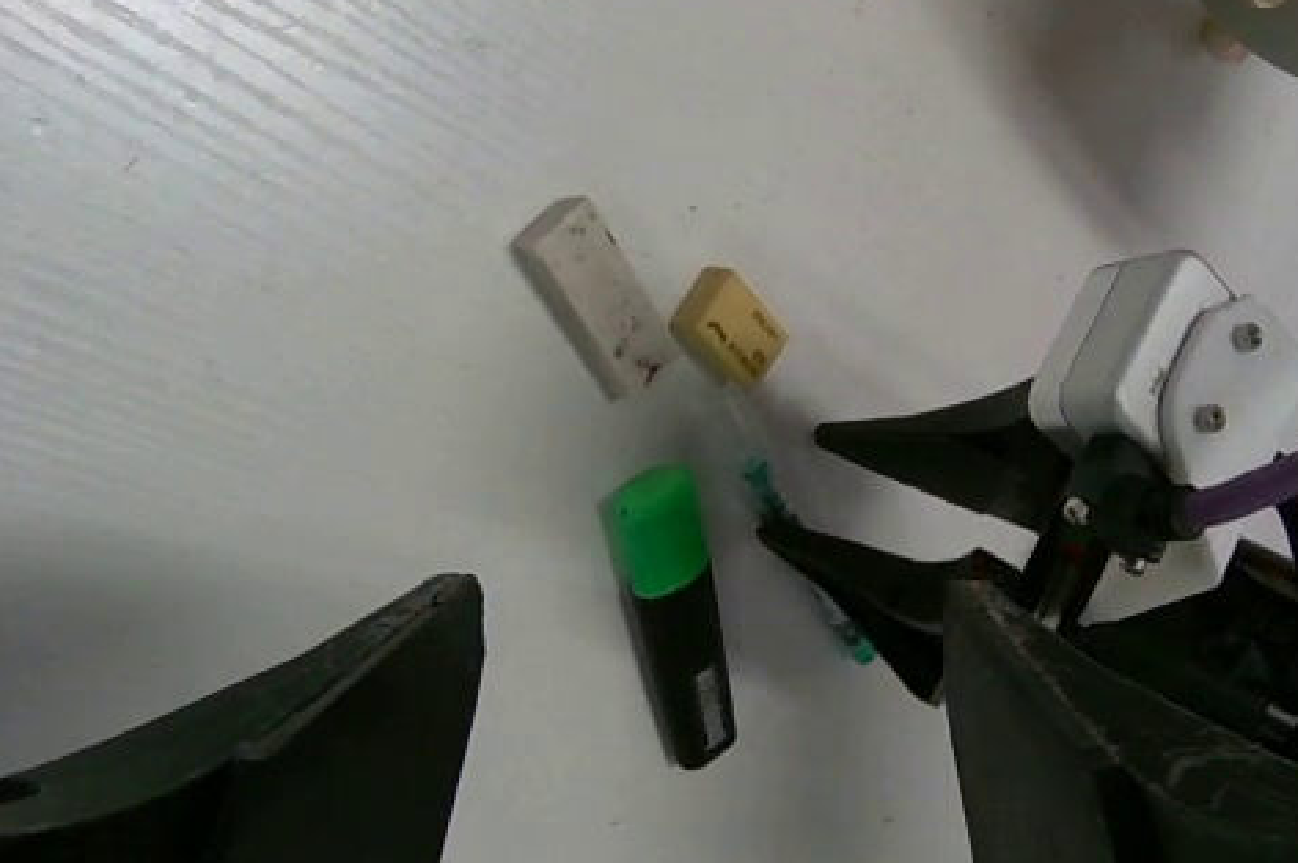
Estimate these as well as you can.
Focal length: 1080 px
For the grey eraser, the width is 2.3 centimeters.
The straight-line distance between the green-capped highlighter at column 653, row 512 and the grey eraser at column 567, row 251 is 7.8 centimeters.
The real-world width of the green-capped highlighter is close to 2.7 centimeters.
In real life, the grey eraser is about 5.5 centimeters long.
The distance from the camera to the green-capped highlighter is 30.8 centimeters.
